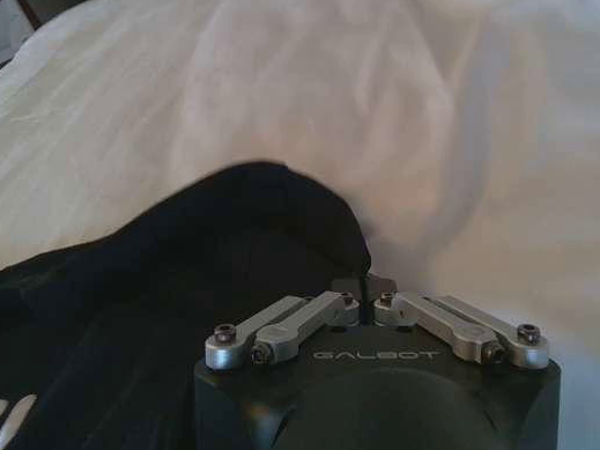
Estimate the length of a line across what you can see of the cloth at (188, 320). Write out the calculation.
True span ≈ 22.5 cm
Edge pixels: (8, 400), (363, 243)
Apparent span = √((363 - 8)² + (400 - 243)²) = 388 px
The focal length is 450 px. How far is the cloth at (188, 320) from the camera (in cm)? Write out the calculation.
Depth = focal length × true span / apparent span = 450 × 22.5 / 388 = 26.1 cm
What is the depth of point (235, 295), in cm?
25.0
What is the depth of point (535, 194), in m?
0.225
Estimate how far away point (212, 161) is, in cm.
37.1
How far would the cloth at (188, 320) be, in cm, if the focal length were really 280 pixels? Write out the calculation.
Depth = focal length × true span / apparent span = 280 × 22.5 / 388 = 16.2 cm
